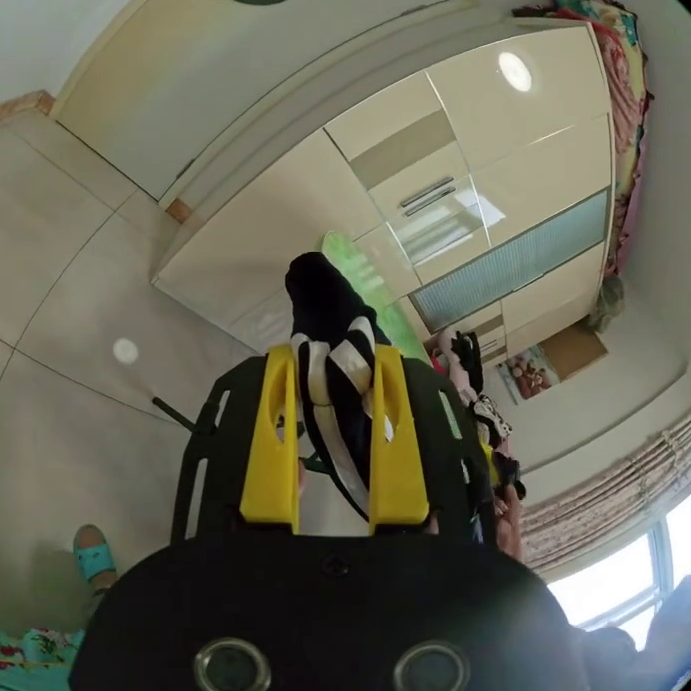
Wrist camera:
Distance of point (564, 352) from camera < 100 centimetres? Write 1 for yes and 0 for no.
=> 0
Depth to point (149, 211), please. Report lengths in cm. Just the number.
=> 134.2
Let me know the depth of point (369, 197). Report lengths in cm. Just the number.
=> 114.0
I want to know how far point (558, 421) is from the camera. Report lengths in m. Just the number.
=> 2.363
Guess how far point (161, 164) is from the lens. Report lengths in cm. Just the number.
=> 125.7
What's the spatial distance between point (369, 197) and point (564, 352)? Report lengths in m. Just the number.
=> 2.844
